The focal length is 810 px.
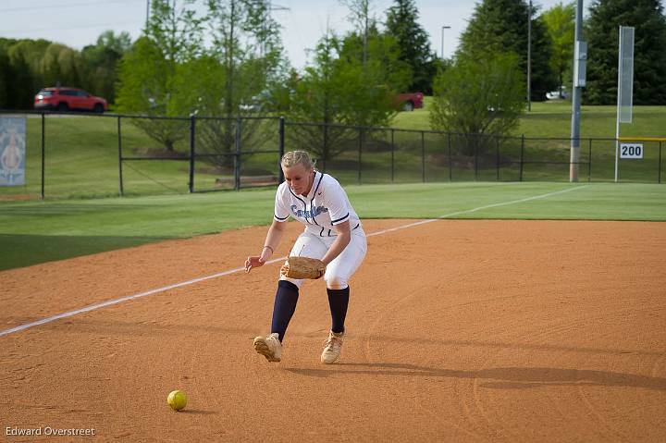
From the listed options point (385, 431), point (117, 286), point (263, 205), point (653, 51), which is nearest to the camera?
point (385, 431)

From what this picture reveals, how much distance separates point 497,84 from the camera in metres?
54.8

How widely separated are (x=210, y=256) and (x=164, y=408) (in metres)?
6.93

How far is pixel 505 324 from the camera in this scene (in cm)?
760

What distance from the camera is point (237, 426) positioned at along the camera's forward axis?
4.82 metres

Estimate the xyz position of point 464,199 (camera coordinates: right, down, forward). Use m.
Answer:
(3.94, -0.66, 24.09)

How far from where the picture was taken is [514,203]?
21953mm

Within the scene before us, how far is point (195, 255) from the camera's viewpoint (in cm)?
1212

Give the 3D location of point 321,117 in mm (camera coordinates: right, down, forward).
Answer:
(-680, -6090, 47406)

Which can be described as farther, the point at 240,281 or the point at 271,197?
the point at 271,197

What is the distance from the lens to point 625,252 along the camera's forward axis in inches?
479

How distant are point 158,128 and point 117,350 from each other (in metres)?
40.8

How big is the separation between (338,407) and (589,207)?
55.3 ft

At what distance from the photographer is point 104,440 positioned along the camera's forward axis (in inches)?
180

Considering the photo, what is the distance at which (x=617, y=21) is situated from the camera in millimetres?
74562

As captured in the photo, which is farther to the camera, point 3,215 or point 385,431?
point 3,215

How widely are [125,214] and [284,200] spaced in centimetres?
1285

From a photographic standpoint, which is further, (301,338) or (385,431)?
(301,338)

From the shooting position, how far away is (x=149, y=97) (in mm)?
48844

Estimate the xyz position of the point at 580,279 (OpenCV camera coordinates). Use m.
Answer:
(3.04, 0.72, 9.90)

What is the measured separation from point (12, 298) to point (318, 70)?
132 feet

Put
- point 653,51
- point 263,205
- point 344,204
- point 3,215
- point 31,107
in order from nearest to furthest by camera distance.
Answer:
point 344,204 → point 3,215 → point 263,205 → point 31,107 → point 653,51

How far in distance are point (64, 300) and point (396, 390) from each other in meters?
4.70
